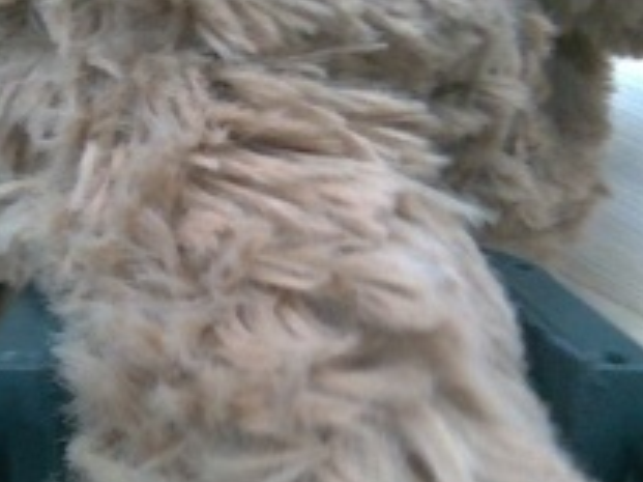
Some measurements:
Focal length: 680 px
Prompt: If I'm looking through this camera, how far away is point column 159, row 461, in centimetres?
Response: That's 6.4 cm.

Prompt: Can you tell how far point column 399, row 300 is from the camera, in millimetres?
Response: Approximately 71 mm.

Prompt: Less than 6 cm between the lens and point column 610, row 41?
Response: no

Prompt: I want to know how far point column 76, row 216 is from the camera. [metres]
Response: It's 0.074 m away.

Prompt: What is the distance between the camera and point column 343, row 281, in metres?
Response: It's about 0.071 m away.

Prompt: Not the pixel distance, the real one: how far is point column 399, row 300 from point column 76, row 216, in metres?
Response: Around 0.037 m, point to point.

